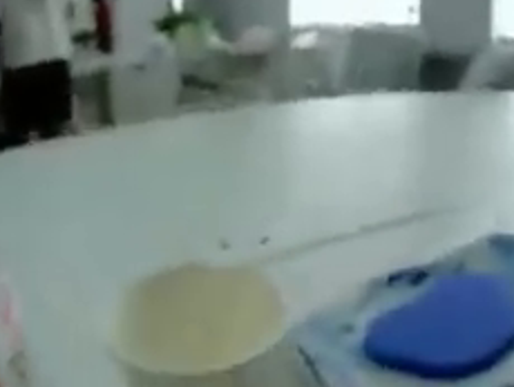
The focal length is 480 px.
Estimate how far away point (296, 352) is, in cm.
23.4
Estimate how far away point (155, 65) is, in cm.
267.8
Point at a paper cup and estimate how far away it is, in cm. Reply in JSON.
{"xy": [195, 327], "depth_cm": 16.8}
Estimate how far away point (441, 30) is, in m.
2.761
